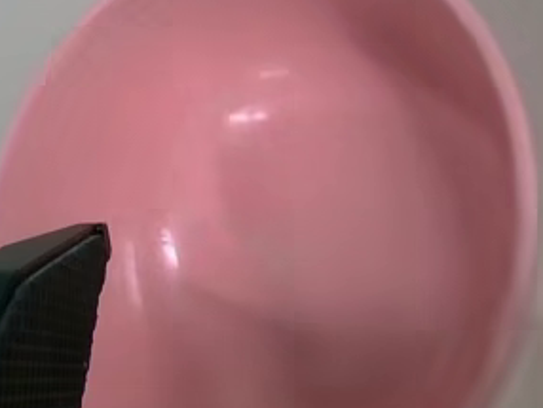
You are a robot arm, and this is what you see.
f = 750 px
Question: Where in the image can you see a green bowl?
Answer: no green bowl in view

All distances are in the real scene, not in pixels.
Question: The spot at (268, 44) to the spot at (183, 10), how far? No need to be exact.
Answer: about 1 inch

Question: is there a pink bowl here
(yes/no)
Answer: yes

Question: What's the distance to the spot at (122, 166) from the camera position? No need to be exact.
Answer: about 9 inches

